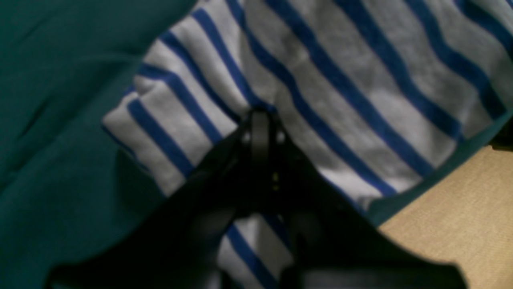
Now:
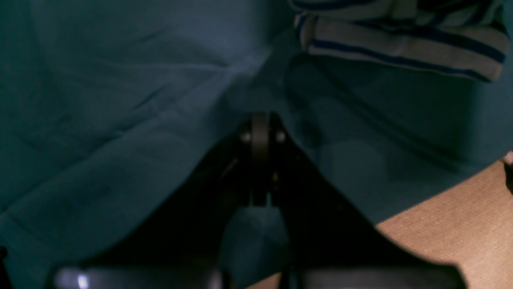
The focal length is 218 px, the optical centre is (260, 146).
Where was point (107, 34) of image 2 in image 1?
out of view
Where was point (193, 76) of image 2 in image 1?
[77, 75]
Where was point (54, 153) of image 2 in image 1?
out of view
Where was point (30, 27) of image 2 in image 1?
out of view
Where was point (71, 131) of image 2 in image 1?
out of view
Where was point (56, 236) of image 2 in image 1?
out of view
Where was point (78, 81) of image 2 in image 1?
out of view
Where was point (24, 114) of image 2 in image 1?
out of view
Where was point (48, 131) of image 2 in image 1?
out of view
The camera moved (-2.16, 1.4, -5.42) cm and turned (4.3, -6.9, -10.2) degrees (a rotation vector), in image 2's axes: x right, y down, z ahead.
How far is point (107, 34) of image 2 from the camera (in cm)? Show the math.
In image 1: out of view, so can't triangulate
Depth ≈ 20.2 cm
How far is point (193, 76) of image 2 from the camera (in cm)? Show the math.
In image 1: (77, 75)
Lens distortion: small
Corrected for the turn = (77, 75) rotated by (-4.3, 6.9, 10.2) degrees = (133, 72)
Parallax in x = 133 - 193 = -60 px
Pixels from centre = 133 - 260 = -127 px
Depth = (focal length × move right - pixels from centre × move ahead) / parallax = (218 × (-2.16) - (-127) × (-5.42)) / (-60) = (-470.88 - 688.34) / (-60) = -1159.22 / (-60) = 19.3 cm
